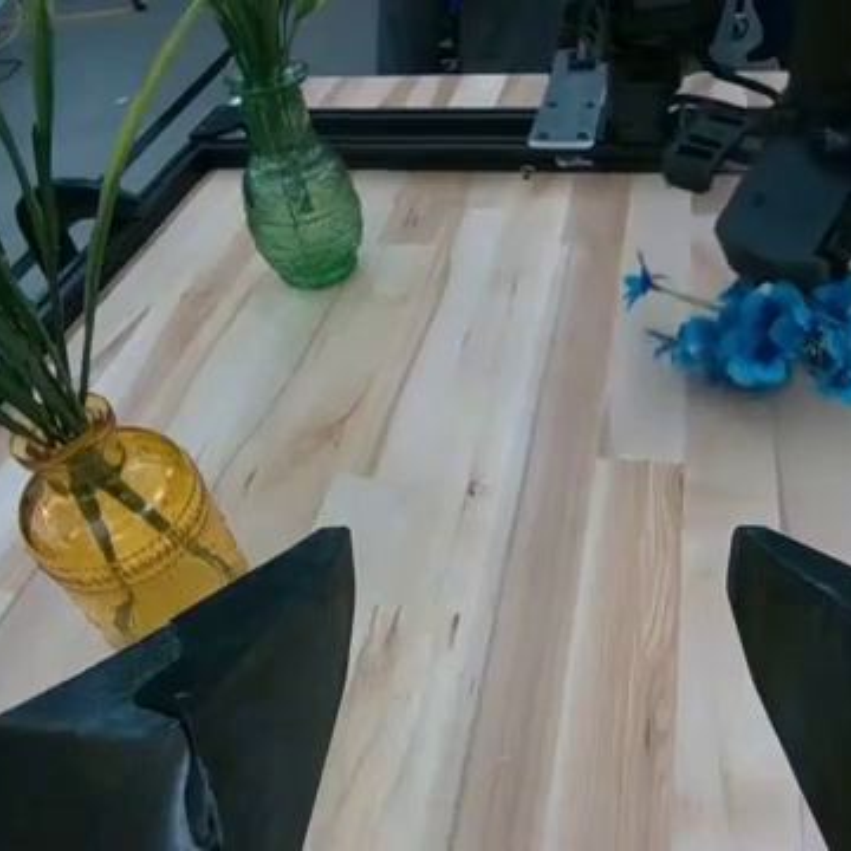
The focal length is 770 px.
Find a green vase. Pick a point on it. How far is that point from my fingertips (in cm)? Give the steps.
Where the fingertips would meet: pixel (541, 566), depth ≈ 11.0 cm
Green vase: pixel (303, 209), depth ≈ 47.8 cm
Ahead = object depth - fingertip depth = 47.8 - 11.0 = 36.8 cm
Right of the fingertips ≈ -11.5 cm
Down from the fingertips ≈ -15.9 cm
Total distance = sqrt(ahead^2 + right^2 + down^2) = sqrt(36.8^2 + (-11.5)^2 + (-15.9)^2) = 41.7 cm
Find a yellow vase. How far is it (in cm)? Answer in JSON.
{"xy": [124, 528], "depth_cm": 27.2}
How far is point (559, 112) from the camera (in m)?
0.620
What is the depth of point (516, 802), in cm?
27.9
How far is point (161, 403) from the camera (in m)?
0.452
